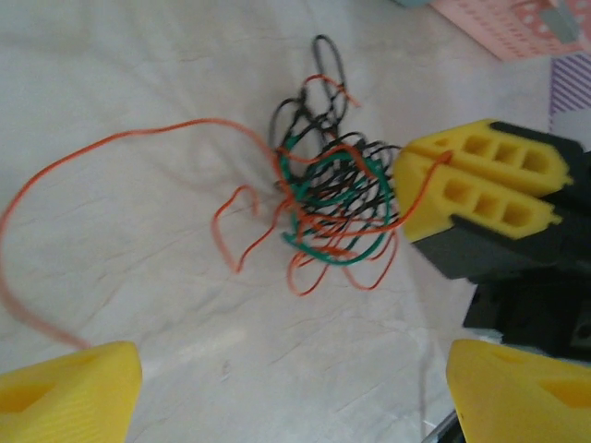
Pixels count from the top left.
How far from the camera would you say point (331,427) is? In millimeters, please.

264 millimeters.

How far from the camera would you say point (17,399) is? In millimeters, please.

72 millimeters.

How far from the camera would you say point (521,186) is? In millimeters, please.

147 millimeters.

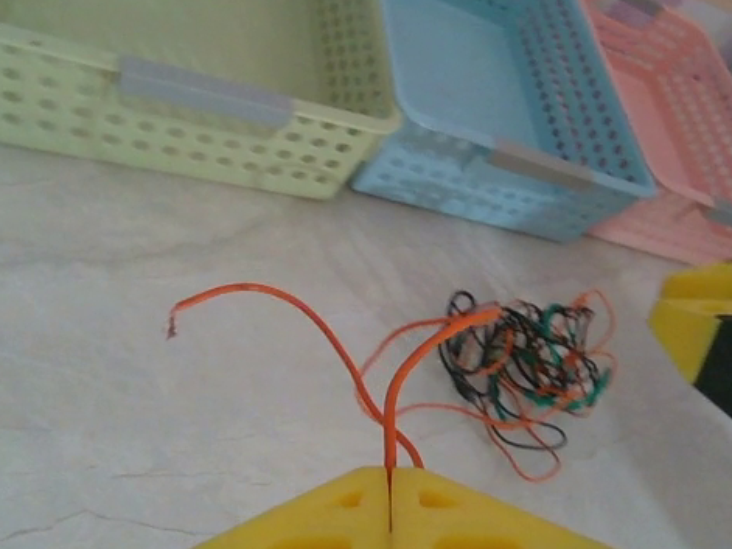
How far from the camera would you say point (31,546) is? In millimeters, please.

234 millimeters.

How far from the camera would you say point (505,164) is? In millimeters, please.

364 millimeters.

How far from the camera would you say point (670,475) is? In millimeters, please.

400 millimeters.

